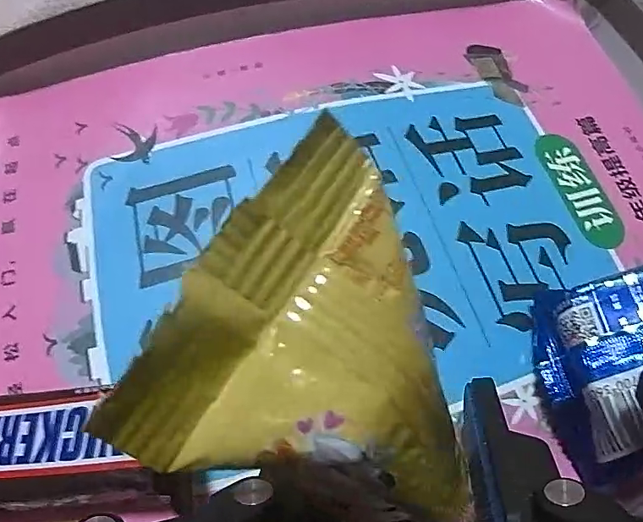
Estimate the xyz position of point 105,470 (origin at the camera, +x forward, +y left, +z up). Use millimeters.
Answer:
(112, 54, -50)

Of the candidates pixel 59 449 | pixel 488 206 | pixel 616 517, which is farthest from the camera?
pixel 488 206

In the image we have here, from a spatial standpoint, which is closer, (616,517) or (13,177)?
(616,517)

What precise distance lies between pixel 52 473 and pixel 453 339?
0.116 meters

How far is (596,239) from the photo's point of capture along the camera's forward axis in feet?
0.532

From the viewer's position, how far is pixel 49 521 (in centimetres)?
11.9

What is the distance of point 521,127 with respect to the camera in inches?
7.30

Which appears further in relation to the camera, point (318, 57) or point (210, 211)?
point (318, 57)

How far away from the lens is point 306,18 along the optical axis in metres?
0.205

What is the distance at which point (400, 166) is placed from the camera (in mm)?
174

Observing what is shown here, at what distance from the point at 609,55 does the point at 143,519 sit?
257 mm

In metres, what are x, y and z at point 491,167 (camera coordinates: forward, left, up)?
(0.175, -0.060, 0.033)

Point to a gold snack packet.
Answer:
(299,323)

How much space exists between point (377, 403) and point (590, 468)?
84mm

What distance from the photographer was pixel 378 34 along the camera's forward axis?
0.206 metres

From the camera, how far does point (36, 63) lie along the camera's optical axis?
0.182 m

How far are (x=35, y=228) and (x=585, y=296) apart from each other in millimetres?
174

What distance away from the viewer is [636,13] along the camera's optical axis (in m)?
0.190
